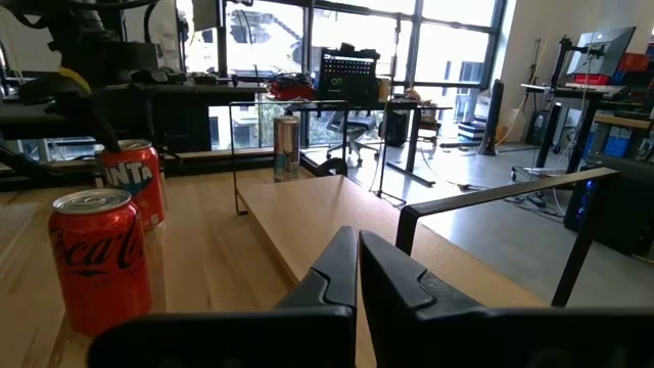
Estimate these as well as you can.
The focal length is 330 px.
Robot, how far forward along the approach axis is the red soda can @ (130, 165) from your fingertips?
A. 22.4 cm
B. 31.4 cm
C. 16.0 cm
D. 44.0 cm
B.
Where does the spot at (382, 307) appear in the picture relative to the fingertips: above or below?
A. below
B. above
A.
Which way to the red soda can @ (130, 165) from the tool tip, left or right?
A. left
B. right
A.
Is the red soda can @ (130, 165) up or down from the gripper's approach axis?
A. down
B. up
A.
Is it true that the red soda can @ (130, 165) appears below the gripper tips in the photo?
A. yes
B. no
B.
